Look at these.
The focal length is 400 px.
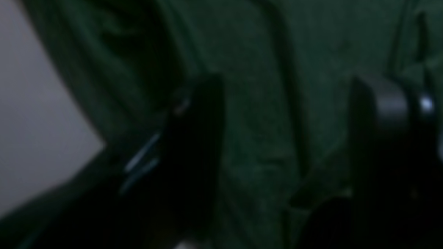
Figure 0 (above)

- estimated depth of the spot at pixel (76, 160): 9 inches.
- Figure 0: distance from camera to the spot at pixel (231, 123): 9 inches.
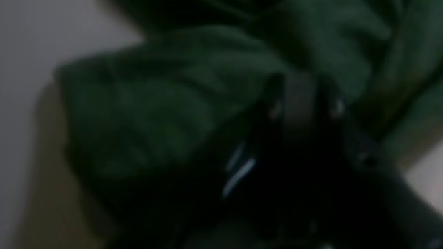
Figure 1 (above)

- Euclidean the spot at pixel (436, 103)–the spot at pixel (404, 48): 1 inch.
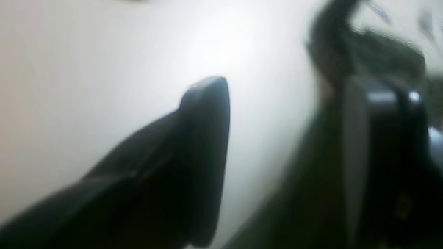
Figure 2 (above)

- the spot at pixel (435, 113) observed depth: 20 inches.
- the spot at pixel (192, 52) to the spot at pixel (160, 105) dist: 3 inches.
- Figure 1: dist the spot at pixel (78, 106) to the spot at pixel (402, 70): 5 inches.
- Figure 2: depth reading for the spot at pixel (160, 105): 15 inches.
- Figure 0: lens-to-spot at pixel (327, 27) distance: 10 inches.
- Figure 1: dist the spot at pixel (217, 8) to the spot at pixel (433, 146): 5 inches.
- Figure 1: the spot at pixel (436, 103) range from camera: 6 inches.
